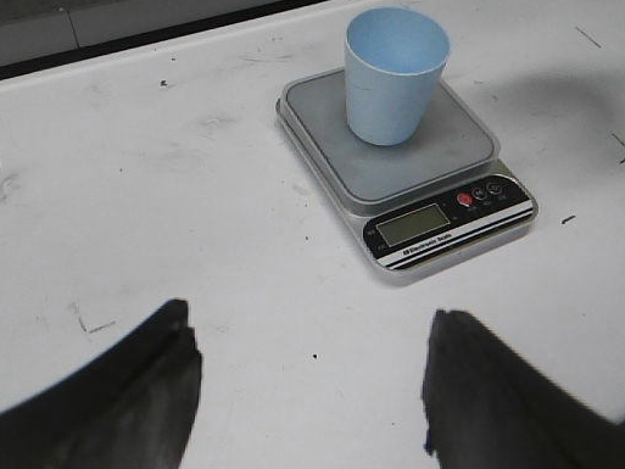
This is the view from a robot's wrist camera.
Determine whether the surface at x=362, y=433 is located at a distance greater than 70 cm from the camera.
no

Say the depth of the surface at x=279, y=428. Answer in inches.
14.8 in

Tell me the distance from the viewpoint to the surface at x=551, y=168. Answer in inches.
20.3 in

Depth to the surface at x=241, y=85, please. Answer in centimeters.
55.7 cm

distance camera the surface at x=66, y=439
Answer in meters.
0.072 m

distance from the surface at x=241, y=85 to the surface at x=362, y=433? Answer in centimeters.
33.3 cm

